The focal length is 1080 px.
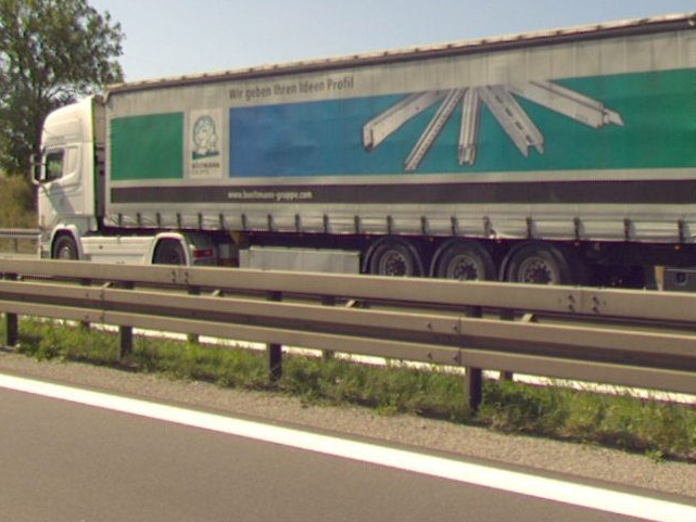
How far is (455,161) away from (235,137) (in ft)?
16.6

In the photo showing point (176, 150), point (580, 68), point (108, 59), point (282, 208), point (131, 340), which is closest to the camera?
point (131, 340)

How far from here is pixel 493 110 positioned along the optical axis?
15.6 metres

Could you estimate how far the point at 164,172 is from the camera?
22.0 m

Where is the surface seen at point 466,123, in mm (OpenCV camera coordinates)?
(1758, -1990, 15959)

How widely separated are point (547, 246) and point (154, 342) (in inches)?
251

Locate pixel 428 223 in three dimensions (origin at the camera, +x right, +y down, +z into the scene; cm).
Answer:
(123, -58, 1658)

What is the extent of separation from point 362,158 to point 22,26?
3264 centimetres

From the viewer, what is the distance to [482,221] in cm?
1582

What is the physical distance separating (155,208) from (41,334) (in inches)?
374

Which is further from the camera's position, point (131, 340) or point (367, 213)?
point (367, 213)

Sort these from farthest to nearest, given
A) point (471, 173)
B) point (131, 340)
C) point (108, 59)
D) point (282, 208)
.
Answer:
point (108, 59) > point (282, 208) > point (471, 173) > point (131, 340)

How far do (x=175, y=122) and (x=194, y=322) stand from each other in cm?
1248

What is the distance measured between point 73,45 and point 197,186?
2432 cm

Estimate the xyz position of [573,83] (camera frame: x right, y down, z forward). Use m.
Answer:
(3.11, -2.38, 14.65)

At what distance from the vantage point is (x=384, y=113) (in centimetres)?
1709

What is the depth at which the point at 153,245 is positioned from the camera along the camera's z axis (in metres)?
21.3

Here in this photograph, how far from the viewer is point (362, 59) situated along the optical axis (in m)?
17.4

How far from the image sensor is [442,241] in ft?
55.1

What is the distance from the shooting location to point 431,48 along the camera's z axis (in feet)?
53.4

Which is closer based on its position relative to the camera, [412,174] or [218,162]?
[412,174]

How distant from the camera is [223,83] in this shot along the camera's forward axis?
1975cm

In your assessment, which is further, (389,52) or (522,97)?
(389,52)
